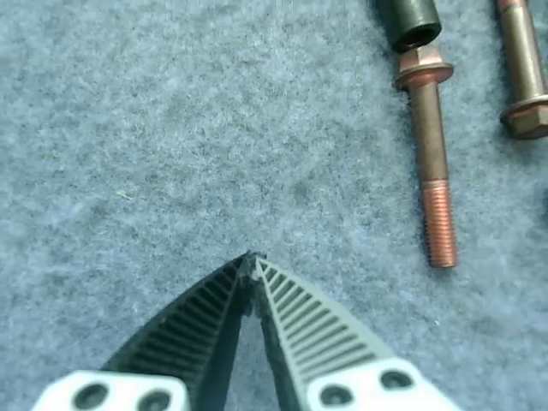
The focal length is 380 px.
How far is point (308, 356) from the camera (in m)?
0.085
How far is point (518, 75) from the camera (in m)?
0.135
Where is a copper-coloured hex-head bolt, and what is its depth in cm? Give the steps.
Pixel: (423, 68)
Opposite edges: (423, 46), (427, 239)
Apparent size = sqrt((427 - 423)**2 + (239 - 46)**2) = 193 px
Real size ~ 6.6 cm
Distance from the camera = focal length * real size / apparent size = 380 * 6.6 / 193 = 13.0 cm
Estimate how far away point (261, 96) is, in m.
0.148
